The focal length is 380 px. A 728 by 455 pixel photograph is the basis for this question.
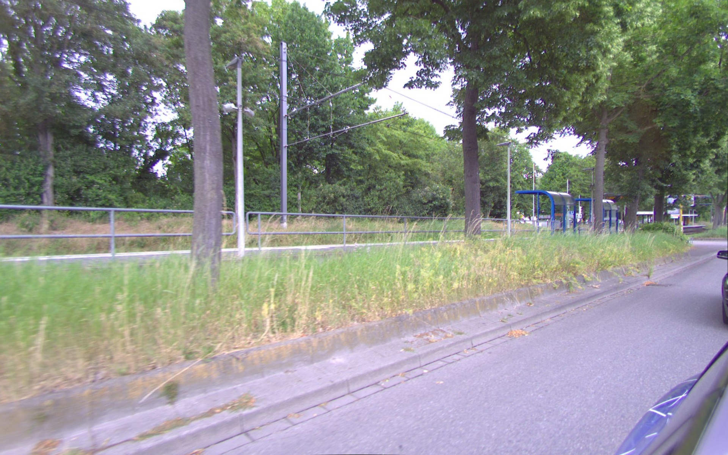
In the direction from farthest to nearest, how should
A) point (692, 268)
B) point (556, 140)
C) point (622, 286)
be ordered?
point (692, 268) > point (556, 140) > point (622, 286)

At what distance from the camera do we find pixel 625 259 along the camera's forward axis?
10.6m

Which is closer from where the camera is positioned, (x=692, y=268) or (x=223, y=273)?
(x=223, y=273)

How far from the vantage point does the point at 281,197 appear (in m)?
22.3

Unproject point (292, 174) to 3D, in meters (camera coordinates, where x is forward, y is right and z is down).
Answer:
(24.22, -4.28, -3.00)

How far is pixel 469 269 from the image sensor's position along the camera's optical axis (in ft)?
20.7

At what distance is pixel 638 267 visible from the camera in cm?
1051

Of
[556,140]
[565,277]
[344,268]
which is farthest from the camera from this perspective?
[556,140]

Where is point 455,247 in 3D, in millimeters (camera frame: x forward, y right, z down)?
(8238, 2113, 522)

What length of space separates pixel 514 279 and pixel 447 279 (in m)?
1.14

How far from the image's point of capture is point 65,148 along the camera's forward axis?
16142 mm

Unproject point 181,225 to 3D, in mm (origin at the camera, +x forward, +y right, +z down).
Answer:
(18442, -8734, 106)

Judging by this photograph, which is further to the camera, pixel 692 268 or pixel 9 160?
pixel 9 160

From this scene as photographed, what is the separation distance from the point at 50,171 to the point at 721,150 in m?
35.9

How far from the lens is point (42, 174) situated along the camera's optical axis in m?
15.5

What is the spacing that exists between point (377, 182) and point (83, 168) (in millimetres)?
18138

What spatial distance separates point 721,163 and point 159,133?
34867mm

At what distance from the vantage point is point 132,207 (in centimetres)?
656

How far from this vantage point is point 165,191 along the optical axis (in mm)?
22865

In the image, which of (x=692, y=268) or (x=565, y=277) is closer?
(x=565, y=277)

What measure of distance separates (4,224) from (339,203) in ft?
55.4

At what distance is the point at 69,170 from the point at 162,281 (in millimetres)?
15968

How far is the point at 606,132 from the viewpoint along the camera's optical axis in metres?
14.6
